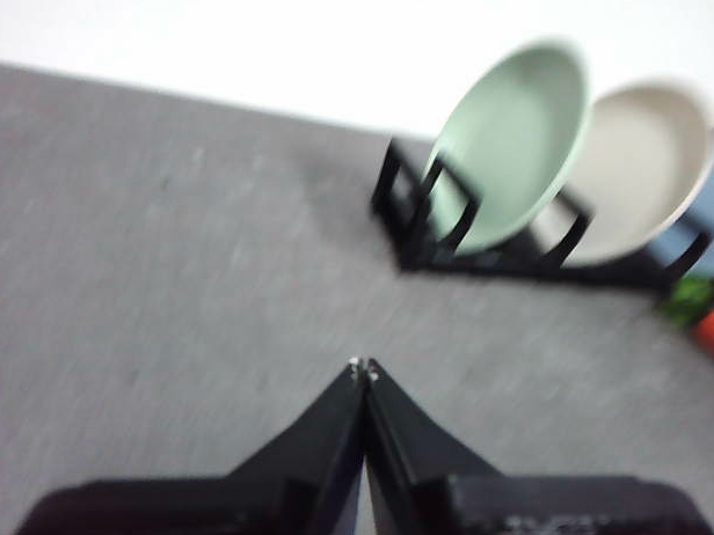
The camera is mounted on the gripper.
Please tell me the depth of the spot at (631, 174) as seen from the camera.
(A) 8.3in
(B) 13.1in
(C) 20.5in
C
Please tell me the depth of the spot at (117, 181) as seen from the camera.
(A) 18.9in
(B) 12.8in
A
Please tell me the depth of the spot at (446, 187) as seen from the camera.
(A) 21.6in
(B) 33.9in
A
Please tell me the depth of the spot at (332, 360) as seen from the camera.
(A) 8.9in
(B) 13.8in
B
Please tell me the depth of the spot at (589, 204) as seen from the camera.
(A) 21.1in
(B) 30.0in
A
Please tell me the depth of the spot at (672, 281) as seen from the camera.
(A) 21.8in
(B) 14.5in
A
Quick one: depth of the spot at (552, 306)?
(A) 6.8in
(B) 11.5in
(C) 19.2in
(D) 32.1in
C
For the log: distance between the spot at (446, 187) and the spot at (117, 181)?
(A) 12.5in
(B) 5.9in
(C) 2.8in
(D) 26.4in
A
